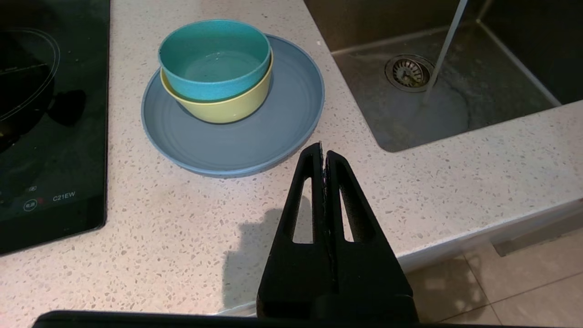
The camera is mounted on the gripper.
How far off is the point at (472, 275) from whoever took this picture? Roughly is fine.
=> Approx. 104 cm.
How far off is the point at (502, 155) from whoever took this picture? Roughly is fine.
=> Approx. 31 cm.
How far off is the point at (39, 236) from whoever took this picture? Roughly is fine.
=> Approx. 27 cm.
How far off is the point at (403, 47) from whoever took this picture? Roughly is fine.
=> Approx. 71 cm.
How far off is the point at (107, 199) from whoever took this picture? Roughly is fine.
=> Approx. 29 cm.
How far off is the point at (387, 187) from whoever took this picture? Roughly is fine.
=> Approx. 29 cm.
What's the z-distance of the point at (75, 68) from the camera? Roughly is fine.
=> Approx. 37 cm.
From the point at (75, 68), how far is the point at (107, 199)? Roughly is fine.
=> Approx. 20 cm.
